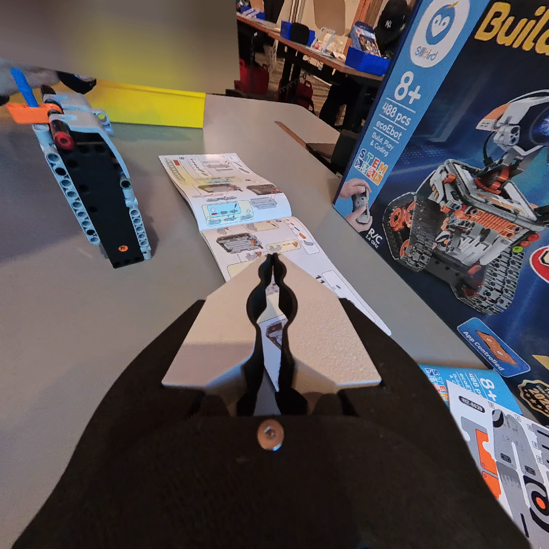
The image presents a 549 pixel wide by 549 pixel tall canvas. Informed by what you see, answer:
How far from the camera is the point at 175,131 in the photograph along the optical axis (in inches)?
15.98

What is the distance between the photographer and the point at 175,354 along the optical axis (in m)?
0.073

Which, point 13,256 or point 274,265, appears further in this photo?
point 13,256

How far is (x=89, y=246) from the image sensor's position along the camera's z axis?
0.696 feet

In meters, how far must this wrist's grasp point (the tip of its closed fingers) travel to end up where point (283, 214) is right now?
0.165

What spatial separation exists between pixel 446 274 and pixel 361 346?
212mm

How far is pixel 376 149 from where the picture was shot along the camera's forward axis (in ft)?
0.871

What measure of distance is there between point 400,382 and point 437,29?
283mm

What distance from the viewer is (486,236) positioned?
0.636ft

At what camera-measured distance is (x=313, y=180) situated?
39.8 cm

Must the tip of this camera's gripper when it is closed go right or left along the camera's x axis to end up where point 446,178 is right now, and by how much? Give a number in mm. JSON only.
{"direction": "right", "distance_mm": 158}

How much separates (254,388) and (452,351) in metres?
0.197

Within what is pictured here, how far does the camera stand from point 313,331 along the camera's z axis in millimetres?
80

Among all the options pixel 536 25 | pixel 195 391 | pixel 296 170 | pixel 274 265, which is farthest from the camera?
pixel 296 170

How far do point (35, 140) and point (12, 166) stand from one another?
2.81 inches

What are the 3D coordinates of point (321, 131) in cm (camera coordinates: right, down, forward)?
(12.0, -36.8, 59.1)

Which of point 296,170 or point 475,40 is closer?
point 475,40

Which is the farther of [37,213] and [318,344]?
[37,213]

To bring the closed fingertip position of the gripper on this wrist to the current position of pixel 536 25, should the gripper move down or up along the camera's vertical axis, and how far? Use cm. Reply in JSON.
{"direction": "up", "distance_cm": 14.6}

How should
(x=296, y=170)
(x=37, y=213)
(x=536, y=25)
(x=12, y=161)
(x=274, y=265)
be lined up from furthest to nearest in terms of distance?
1. (x=296, y=170)
2. (x=12, y=161)
3. (x=37, y=213)
4. (x=536, y=25)
5. (x=274, y=265)

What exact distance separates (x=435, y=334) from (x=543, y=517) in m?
0.127

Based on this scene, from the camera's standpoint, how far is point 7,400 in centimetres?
13.2

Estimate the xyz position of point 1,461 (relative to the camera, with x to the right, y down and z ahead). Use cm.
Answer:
(-13.8, 9.4, 11.6)

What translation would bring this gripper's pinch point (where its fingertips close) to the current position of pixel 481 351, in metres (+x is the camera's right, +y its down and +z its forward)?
(0.199, 0.087, 0.067)

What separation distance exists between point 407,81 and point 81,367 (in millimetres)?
359

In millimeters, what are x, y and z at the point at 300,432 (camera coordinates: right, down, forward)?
(6, 35, 50)

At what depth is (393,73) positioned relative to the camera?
0.230 meters
